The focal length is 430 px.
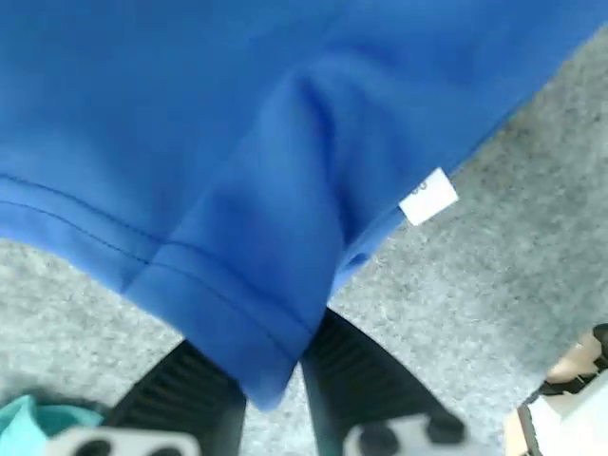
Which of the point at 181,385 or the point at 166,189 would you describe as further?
the point at 166,189

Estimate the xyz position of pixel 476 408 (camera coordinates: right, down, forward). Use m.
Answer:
(0.090, 0.093, 0.224)

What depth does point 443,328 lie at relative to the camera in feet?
0.644

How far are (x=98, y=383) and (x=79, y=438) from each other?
12.0 centimetres

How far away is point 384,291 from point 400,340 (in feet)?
0.100

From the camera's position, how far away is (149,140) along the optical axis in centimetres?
12.2

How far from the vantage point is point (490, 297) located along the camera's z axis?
192mm

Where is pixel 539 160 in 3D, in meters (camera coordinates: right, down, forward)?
(0.090, -0.026, 0.163)

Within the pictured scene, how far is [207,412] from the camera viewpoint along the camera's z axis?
8.6 centimetres

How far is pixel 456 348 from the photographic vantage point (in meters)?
0.204

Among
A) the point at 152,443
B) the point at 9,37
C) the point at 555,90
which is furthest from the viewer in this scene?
the point at 555,90

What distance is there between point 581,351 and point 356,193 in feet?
0.605

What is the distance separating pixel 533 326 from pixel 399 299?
0.073m

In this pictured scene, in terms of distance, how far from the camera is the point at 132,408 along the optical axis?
8.2cm

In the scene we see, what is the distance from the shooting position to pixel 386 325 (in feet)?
0.623

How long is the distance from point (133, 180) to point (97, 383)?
10.2cm

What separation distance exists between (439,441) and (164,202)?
0.093 metres

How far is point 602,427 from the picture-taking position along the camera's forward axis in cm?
20.2

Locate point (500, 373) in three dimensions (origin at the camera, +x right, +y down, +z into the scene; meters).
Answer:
(0.099, 0.072, 0.215)

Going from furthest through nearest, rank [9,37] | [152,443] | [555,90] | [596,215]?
1. [596,215]
2. [555,90]
3. [9,37]
4. [152,443]

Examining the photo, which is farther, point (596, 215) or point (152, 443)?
point (596, 215)

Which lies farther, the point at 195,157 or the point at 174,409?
the point at 195,157

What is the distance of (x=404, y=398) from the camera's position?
0.279 ft
